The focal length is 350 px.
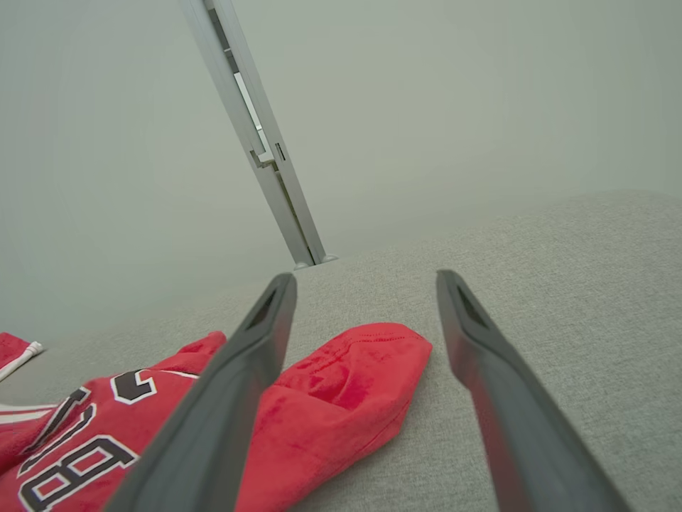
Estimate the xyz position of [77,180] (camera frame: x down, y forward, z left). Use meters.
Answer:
(-0.158, 0.739, 0.549)

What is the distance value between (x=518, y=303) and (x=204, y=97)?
0.638 meters

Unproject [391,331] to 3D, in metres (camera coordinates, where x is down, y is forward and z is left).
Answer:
(0.059, 0.273, -0.040)

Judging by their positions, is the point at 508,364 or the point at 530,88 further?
the point at 530,88

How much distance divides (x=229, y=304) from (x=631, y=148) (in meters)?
0.784

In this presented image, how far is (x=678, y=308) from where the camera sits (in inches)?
9.45

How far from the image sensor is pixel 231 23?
59.9 centimetres

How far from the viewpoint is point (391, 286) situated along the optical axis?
1.210ft

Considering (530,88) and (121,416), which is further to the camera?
(530,88)

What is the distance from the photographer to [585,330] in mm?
248

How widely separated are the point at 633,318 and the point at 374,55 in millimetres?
559

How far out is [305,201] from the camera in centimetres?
74.0

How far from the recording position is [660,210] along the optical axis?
36.0cm

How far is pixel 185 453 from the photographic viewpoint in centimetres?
5.9

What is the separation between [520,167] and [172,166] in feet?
2.284

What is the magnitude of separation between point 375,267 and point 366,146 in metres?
0.341

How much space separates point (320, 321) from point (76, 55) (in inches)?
26.99

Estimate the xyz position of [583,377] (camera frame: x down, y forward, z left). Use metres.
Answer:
(0.079, 0.218, -0.157)

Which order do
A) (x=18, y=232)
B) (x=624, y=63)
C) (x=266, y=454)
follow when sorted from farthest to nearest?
(x=18, y=232), (x=624, y=63), (x=266, y=454)

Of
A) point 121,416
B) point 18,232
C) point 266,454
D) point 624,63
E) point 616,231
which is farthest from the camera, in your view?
point 18,232

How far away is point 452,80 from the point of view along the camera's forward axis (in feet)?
2.019

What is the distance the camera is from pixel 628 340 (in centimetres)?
23.0
